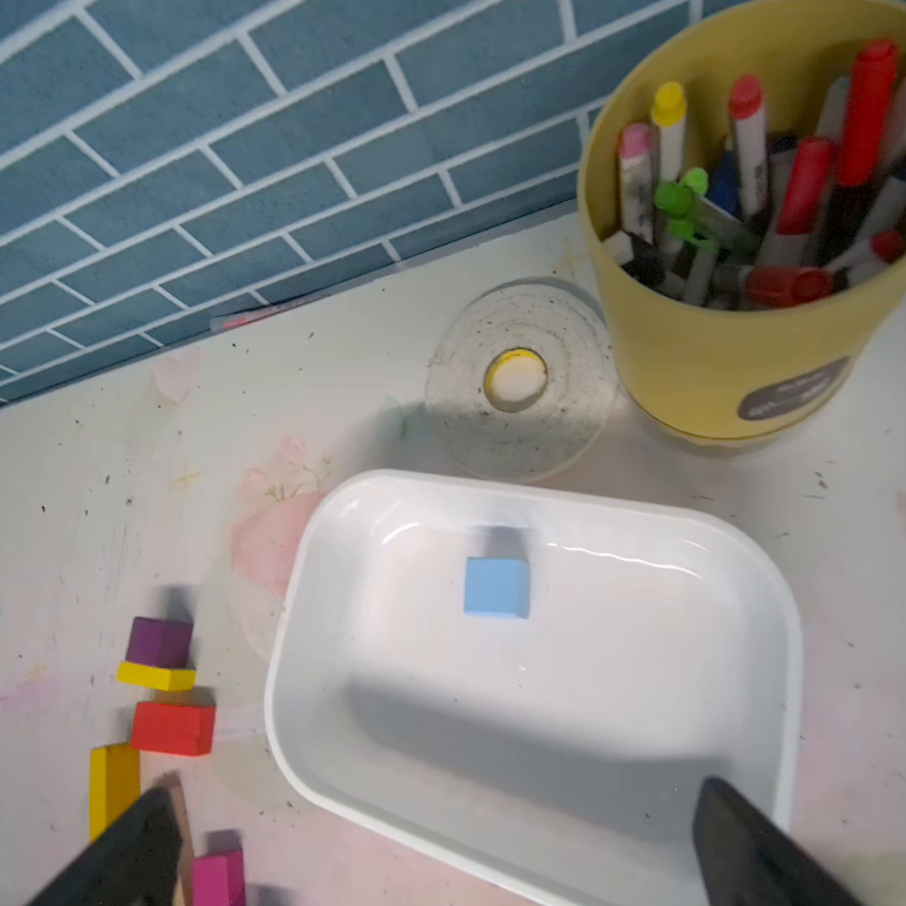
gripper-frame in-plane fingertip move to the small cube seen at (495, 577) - Right by 38 mm; down by 95 mm.
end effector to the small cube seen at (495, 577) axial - 196 mm.
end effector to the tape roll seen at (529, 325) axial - 318 mm.
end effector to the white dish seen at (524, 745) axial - 160 mm.
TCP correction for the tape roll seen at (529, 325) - Right by 67 mm; up by 7 mm.
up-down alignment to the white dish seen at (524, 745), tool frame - Down by 175 mm.
